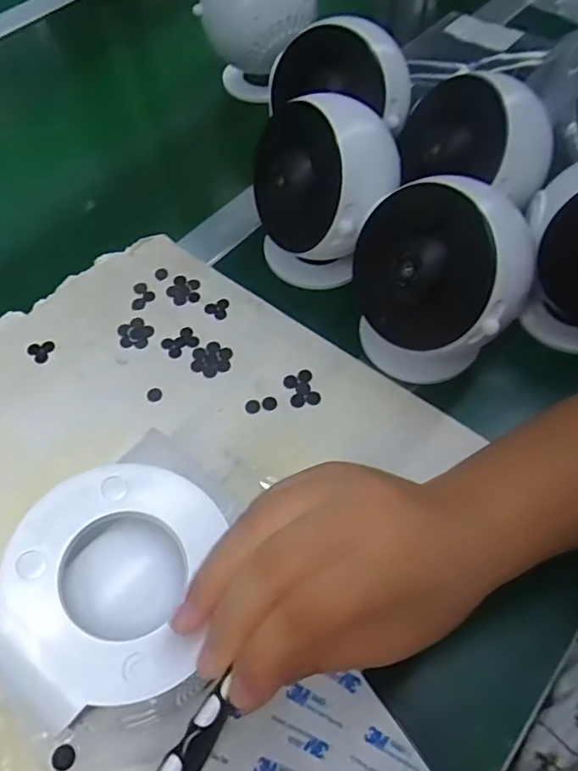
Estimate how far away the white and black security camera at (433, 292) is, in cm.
36.0
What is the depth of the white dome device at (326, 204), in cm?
41.2
